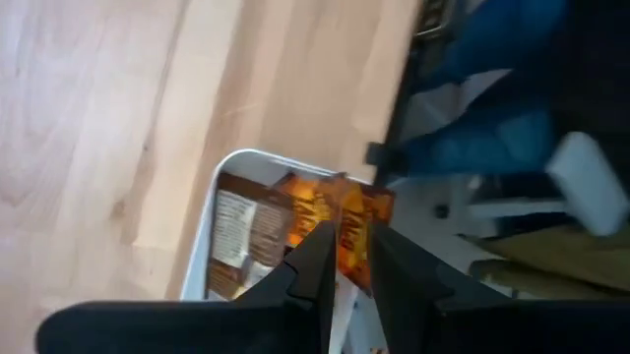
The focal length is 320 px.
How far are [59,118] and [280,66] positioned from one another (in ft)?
0.608

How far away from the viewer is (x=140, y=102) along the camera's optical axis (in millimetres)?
263

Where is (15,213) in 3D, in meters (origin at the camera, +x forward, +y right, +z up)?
(0.238, -0.228, -0.025)

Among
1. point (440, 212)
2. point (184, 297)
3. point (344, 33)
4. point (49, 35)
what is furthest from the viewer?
point (440, 212)

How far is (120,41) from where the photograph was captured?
25.2 cm

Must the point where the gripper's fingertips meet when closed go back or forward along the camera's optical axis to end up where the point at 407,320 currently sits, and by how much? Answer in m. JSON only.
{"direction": "back", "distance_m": 0.040}

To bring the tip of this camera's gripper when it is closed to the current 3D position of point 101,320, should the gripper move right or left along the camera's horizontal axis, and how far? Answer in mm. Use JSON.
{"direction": "left", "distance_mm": 34}

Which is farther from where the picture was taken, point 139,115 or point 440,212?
point 440,212

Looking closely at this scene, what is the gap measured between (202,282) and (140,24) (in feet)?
0.753

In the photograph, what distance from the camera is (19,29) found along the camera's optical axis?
0.227 meters

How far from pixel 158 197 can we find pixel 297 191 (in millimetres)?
124

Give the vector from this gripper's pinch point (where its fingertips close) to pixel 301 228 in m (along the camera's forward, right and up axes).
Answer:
(0.144, -0.023, -0.019)

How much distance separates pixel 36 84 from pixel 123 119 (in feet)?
0.195

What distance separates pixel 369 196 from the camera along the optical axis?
0.822 ft

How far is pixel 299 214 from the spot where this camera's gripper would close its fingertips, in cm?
14.7

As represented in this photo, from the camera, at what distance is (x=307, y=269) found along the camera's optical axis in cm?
6.8

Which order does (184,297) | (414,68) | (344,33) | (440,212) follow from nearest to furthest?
(184,297), (344,33), (414,68), (440,212)

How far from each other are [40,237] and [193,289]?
0.413 ft

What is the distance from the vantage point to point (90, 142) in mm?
252

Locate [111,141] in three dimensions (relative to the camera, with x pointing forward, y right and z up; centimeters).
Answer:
(25.8, -16.8, 3.2)

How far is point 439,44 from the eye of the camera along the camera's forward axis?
0.348 meters

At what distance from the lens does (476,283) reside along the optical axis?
62 millimetres

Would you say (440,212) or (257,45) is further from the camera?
(440,212)

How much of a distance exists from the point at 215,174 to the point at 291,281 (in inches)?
9.75

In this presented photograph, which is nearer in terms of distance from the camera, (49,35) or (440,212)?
(49,35)

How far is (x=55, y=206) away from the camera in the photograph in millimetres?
248

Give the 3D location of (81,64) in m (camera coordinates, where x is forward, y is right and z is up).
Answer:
(0.244, -0.183, 0.090)
